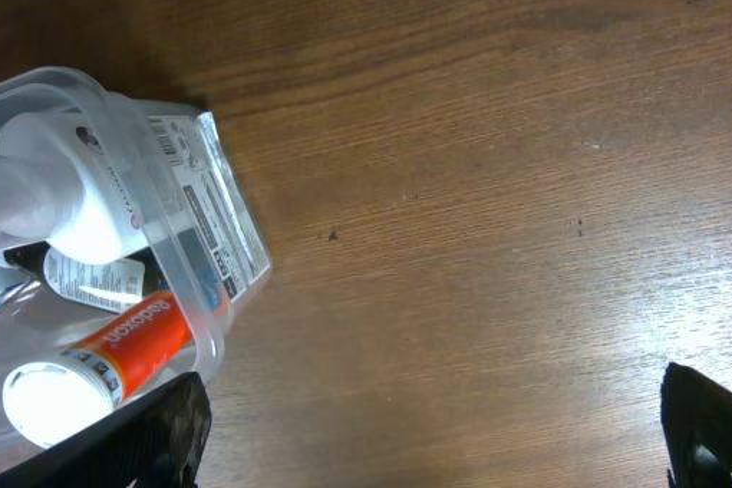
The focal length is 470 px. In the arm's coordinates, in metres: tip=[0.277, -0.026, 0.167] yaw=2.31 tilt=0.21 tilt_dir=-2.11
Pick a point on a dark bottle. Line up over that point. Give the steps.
Dark bottle: at (109, 286)
Spot straight below the gripper: (437, 217)
Offset right in the picture ~ -0.177 m
Offset up in the picture ~ -0.034 m
Picture right, in the arm's axes = (cos(yaw), sin(yaw)) = (cos(2.31), sin(2.31)) = (-0.674, 0.739)
Picture up, in the arm's axes = (-sin(yaw), cos(yaw)) = (-0.739, -0.674)
Move = offset right * picture right + offset up * picture up = -0.177 * (-0.674, 0.739) + (-0.034) * (-0.739, -0.674) = (0.144, -0.108) m
Target = tip + move = (0.277, -0.026) + (0.144, -0.108) = (0.421, -0.134) m
Distance to move = sqrt(0.144**2 + (-0.108)**2) = 0.180 m
Already lined up (within 0.02 m)? 0.180 >= 0.02, so no
